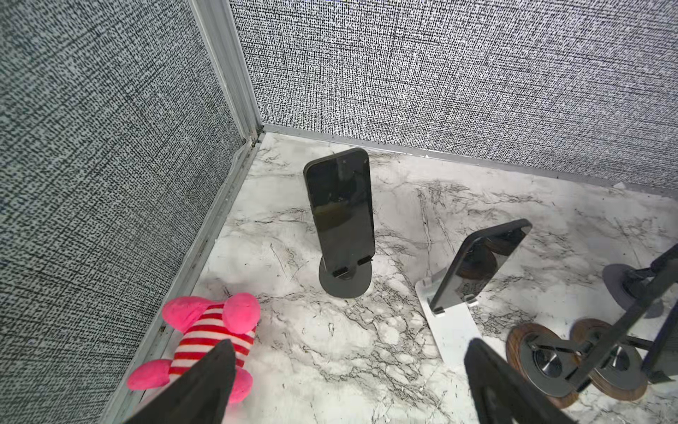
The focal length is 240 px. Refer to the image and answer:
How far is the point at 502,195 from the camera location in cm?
46.6

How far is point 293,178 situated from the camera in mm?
456

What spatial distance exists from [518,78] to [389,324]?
0.45 meters

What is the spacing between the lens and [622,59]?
0.37 meters

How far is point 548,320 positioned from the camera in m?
0.35

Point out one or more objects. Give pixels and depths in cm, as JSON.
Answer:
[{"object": "white stand", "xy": [455, 330], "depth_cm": 33.3}, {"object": "pink striped plush", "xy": [209, 330], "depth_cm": 26.0}, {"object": "black round stand", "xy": [344, 283], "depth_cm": 36.2}]

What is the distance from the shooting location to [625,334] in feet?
0.66

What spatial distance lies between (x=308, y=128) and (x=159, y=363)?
1.523 feet

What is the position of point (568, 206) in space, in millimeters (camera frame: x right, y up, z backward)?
(427, 21, -462)

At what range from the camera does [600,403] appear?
12.05 inches

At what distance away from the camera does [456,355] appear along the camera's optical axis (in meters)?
0.32

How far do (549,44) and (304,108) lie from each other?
17.16 inches

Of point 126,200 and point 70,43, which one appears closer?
point 70,43

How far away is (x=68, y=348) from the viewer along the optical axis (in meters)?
0.26

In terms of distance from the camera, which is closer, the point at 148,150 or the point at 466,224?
the point at 148,150

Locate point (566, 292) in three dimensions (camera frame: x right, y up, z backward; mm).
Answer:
(347, -111, -378)

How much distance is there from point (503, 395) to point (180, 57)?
0.49 m

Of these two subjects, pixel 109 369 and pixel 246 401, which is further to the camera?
pixel 109 369
